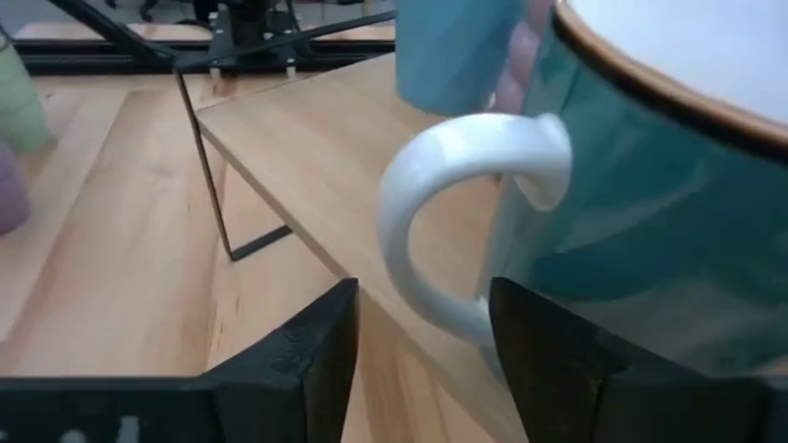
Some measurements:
How far is it, along the gripper's heading, from the fingertips to the purple mug?
(A) 23.6 cm
(B) 108.2 cm
(C) 231.4 cm
(D) 50.6 cm
Answer: (A) 23.6 cm
Looking through the gripper camera, what's the vertical distance between the gripper's aim line and the white handle?
(A) 4.2 cm up
(B) 4.2 cm down
Answer: (A) 4.2 cm up
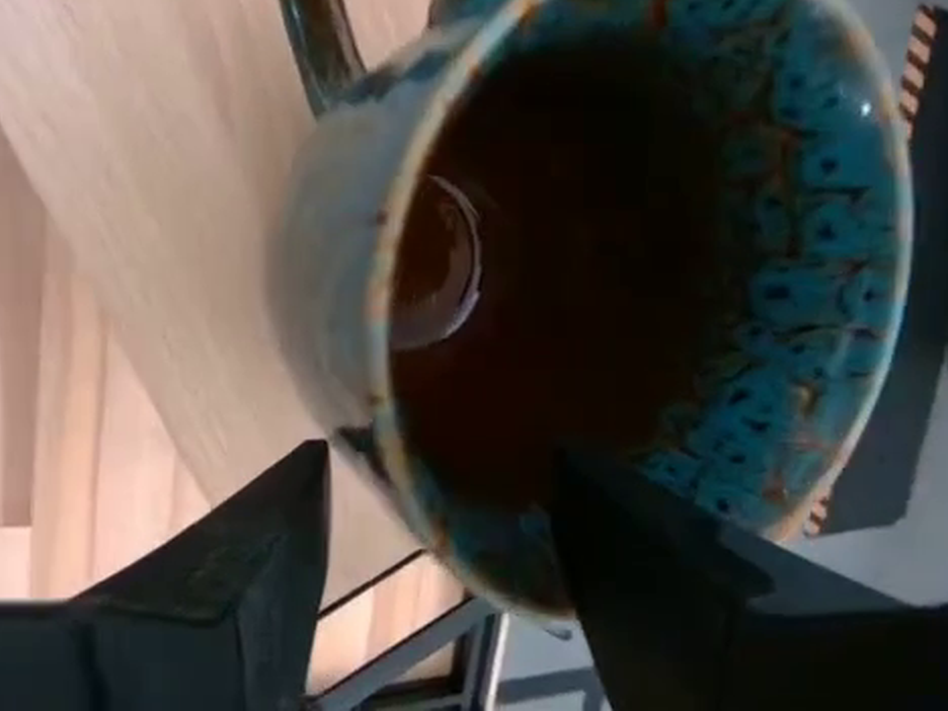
How far is it, along the gripper's heading, from the fingertips to the dark mug at (588, 254)?
(A) 6.6 cm
(B) 4.1 cm
(C) 10.6 cm
(D) 17.0 cm
Answer: (B) 4.1 cm
Looking through the gripper camera, what's the vertical distance between the gripper's aim line and the teal mug at (746, 448)?
Answer: 0.5 cm up.
